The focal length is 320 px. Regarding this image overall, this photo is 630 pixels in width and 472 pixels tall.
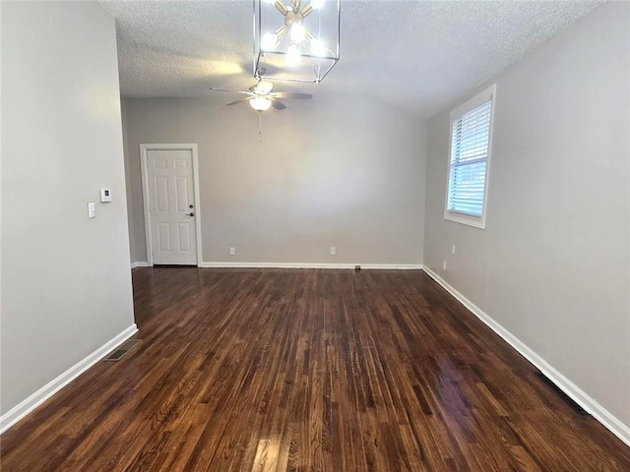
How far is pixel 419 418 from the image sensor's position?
6.09ft

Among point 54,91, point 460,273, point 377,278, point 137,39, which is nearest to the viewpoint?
point 54,91

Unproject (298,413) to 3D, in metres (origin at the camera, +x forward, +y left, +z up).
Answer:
(1.90, 0.10, -1.04)

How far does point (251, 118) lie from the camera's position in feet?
17.1

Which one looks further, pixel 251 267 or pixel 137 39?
pixel 251 267

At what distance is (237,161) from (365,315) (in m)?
3.32

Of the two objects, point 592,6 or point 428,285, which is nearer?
point 592,6

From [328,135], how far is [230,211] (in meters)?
2.05

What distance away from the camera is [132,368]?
2.40m

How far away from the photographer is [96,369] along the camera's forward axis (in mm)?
2389

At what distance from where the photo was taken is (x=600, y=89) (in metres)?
1.91

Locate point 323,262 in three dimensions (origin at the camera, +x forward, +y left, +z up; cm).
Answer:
(551, -14, -44)

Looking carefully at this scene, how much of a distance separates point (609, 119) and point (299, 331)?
8.77ft

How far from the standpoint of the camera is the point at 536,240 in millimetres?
2500

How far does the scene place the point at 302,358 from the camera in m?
2.54

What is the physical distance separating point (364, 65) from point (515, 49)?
158 centimetres

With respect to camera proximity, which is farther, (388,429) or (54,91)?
(54,91)

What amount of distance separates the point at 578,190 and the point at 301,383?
2206 millimetres

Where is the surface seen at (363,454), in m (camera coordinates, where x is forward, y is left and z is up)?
(1.60, -0.24, -1.08)

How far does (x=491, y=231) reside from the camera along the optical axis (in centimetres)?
320

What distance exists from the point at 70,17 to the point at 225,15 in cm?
110

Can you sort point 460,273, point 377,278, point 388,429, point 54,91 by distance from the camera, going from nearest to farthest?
1. point 388,429
2. point 54,91
3. point 460,273
4. point 377,278

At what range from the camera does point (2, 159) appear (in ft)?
5.71
